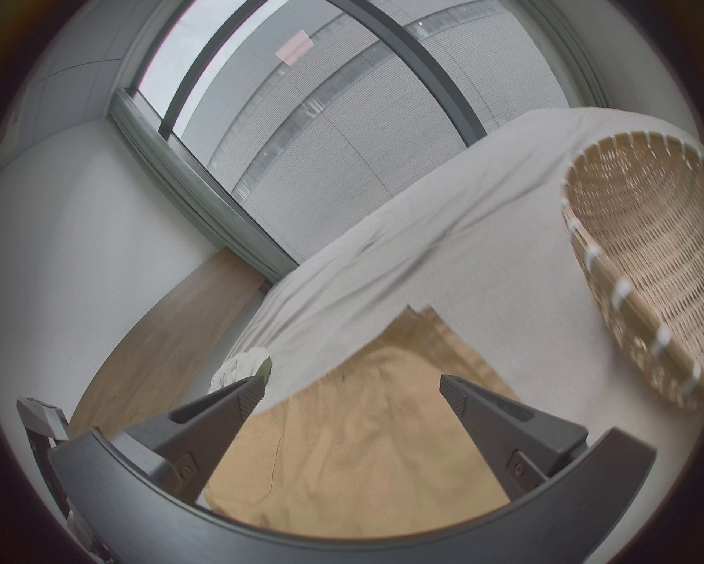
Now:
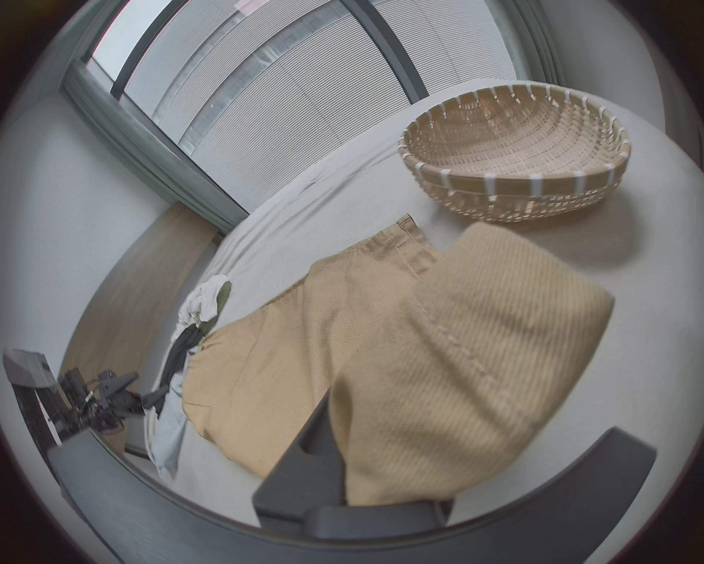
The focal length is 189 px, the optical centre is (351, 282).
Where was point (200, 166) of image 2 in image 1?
[250, 214]
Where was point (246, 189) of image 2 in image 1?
[296, 240]
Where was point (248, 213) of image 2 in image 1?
[297, 264]
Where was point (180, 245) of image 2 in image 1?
[225, 292]
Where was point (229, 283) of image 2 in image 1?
[269, 361]
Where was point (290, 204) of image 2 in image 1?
[345, 269]
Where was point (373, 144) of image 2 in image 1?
[445, 197]
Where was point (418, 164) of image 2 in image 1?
moved
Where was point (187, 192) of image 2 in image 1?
[236, 239]
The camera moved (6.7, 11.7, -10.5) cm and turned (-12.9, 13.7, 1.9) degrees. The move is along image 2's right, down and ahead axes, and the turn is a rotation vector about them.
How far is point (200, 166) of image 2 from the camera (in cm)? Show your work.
Same point in image 1: (250, 214)
Lens distortion: too large to triangulate
Depth ≈ 97.3 cm
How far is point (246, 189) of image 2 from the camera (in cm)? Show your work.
Same point in image 1: (296, 240)
Lens distortion: too large to triangulate
Depth ≈ 113.8 cm
